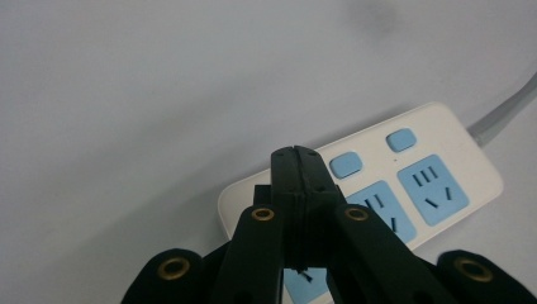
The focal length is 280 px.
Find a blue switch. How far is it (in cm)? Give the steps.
Pixel: (402, 138)
Edges: (397, 131), (406, 149)
Size in the image = √((406 - 397)² + (149 - 131)²) = 20 px
True size ≈ 1.2 cm
Distance = focal length · true size / size in the image = 280 · 1.2 / 20 = 16.8 cm
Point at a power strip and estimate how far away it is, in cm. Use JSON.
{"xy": [410, 169], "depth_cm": 15.9}
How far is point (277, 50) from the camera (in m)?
0.216
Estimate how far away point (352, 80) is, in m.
0.216
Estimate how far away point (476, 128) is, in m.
0.216
